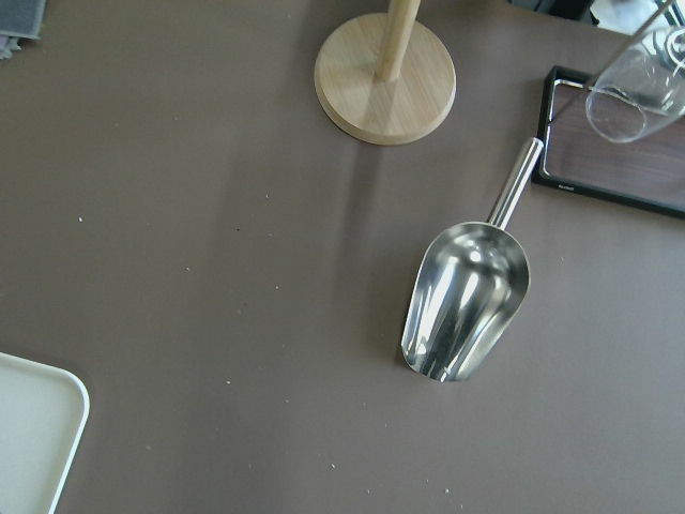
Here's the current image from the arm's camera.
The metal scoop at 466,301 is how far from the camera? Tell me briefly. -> Seen from the camera, the metal scoop at 466,301 lies at a depth of 45.6 centimeters.
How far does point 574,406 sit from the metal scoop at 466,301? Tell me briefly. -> The actual distance between the metal scoop at 466,301 and point 574,406 is close to 14.3 centimeters.
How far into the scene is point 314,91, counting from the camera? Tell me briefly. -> Along the camera's viewing axis, point 314,91 is 52.5 centimeters out.
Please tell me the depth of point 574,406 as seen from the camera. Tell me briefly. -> Relative to the camera, point 574,406 sits at a depth of 46.3 centimeters.
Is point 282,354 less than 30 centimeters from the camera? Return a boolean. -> false
